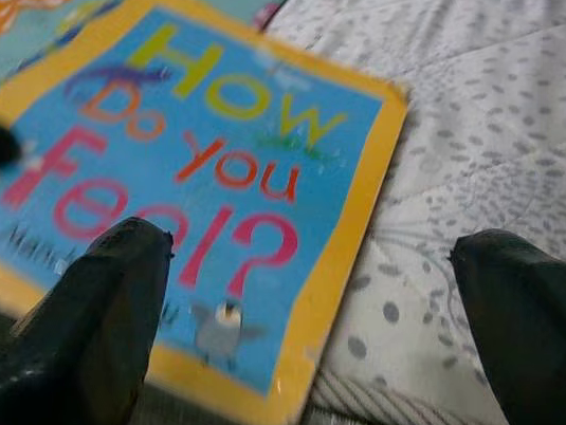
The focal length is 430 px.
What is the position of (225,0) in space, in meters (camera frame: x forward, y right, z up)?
(0.350, -0.046, 0.170)

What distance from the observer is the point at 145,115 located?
194 millimetres

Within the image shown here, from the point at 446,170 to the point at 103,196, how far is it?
0.490 feet

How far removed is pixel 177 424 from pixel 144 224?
0.076 metres

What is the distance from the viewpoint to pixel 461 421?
121 mm

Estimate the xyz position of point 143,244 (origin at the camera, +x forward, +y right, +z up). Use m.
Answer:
(0.086, -0.028, -0.006)

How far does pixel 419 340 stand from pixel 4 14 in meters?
0.399

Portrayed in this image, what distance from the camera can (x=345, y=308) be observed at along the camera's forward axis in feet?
0.497

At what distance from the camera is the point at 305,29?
314 mm

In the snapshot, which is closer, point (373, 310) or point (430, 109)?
point (373, 310)

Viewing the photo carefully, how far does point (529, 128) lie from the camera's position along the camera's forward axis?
21.9cm

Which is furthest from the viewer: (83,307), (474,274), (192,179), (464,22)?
(464,22)

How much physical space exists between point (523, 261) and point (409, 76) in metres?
0.206

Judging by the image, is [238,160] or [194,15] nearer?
[238,160]

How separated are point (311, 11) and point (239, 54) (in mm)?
132

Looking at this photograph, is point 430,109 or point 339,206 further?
point 430,109

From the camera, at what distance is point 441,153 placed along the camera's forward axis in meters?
0.210

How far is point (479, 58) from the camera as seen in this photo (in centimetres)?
27.1

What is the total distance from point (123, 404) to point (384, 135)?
0.175 metres

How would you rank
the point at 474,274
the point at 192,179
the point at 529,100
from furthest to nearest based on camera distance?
the point at 529,100 → the point at 192,179 → the point at 474,274

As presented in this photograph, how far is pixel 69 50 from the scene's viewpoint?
8.17 inches

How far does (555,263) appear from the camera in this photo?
7.7 centimetres

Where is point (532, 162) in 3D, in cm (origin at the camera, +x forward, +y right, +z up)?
(20.1, 11.5, 2.3)
